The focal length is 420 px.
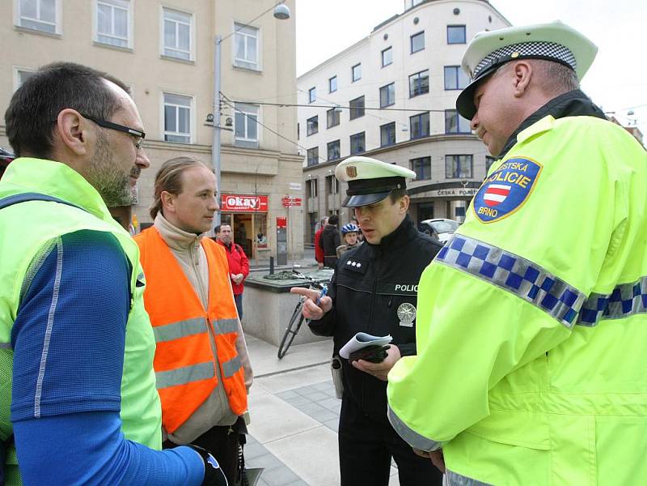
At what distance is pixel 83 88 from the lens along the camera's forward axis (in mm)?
1228

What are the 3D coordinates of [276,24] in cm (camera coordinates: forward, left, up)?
(2014, 225, 1056)

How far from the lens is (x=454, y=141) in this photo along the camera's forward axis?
29.6 metres

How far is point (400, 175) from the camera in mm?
2434

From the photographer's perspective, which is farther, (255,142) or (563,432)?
(255,142)

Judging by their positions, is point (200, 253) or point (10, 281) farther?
point (200, 253)

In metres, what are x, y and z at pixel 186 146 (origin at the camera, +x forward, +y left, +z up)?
(17.69, 5.83, 4.11)

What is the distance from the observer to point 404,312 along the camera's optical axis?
2.10 m

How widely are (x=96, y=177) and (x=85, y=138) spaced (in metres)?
0.11

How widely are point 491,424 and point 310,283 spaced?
219 inches

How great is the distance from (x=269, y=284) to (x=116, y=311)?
573cm

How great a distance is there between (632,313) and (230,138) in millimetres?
19317

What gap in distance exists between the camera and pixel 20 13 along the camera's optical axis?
1491 cm

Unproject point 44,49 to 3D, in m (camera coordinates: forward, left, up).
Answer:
(15.27, 10.26, 7.08)

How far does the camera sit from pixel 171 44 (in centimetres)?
1777

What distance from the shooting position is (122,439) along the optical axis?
0.96 meters

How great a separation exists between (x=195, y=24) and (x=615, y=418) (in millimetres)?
20835

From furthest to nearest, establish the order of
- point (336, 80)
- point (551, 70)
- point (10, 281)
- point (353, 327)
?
point (336, 80) > point (353, 327) > point (551, 70) > point (10, 281)

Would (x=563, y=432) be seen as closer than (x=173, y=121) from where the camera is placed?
Yes

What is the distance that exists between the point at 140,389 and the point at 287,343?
533cm

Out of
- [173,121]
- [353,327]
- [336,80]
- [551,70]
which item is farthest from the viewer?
[336,80]

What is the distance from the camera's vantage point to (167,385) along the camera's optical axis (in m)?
2.00
